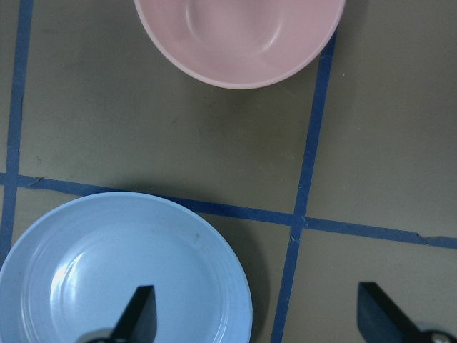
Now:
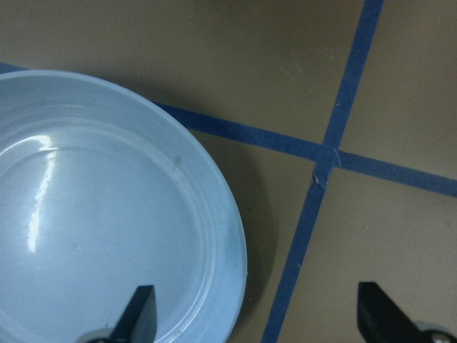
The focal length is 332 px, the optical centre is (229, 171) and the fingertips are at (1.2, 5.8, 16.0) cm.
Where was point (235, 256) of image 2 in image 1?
[243, 298]
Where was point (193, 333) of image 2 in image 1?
out of view
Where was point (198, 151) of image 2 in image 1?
[210, 229]
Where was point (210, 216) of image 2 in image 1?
[222, 272]
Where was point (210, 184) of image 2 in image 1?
[220, 250]
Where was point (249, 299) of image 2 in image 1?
[255, 329]
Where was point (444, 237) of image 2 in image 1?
[385, 267]
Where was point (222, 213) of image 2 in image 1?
[230, 269]
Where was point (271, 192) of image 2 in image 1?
[262, 250]
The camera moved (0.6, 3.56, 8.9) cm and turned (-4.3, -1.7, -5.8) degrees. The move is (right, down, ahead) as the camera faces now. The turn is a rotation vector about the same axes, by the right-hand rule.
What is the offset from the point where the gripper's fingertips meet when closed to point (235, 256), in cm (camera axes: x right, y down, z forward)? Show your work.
Match in image 1: (243, 298)
Lens distortion: small, but there's too little parallax to triangulate reliably
Depth: about 18.2 cm
Right of the camera = (x - centre x) * depth / focal length = (235 - 229) * 18.2 / 332 = 0.3 cm
Down from the camera = (y - centre y) * depth / focal length = (256 - 171) * 18.2 / 332 = 4.7 cm
Offset = (right, down, depth) - fingertips = (0.3, 4.7, 18.2) - (1.2, 5.8, 16.0) = (-0.9, -1.1, 2.2) cm
Between the fingers? no
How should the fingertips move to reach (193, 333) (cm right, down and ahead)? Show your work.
Match in image 1: out of view, so can't triangulate
Depth: about 20.1 cm
Right of the camera = (x - centre x) * depth / focal length = (193 - 229) * 20.1 / 332 = -2.2 cm
Down from the camera = (y - centre y) * depth / focal length = (333 - 171) * 20.1 / 332 = 9.8 cm
Offset = (right, down, depth) - fingertips = (-2.2, 9.8, 20.1) - (1.2, 5.8, 16.0) = (-3.4, 4.0, 4.1) cm
Between the fingers? no
